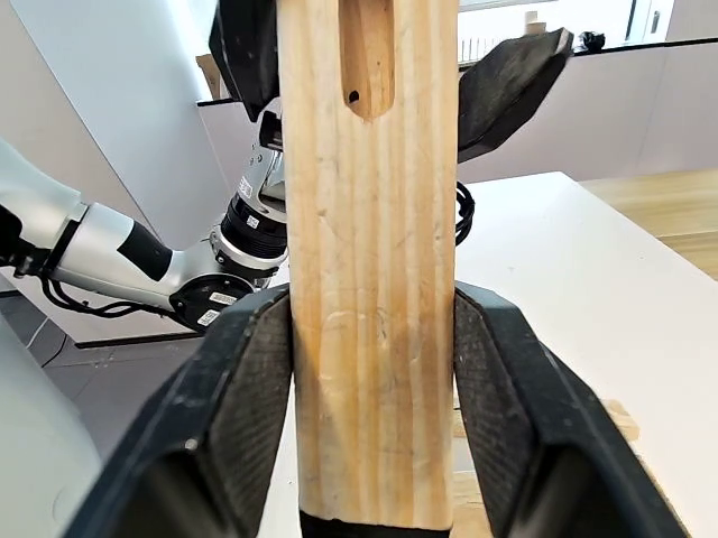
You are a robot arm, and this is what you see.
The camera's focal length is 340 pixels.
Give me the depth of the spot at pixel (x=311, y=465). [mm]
Around 89 mm.
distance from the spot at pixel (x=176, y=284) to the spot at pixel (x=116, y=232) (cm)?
Around 6.6 cm.
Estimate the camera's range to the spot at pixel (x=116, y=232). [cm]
About 30.4 cm.
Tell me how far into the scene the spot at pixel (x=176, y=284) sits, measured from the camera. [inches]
Its depth is about 12.8 in.
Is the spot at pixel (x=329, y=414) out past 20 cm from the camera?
No.
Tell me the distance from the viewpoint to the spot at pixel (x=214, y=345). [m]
The depth is 0.066 m.
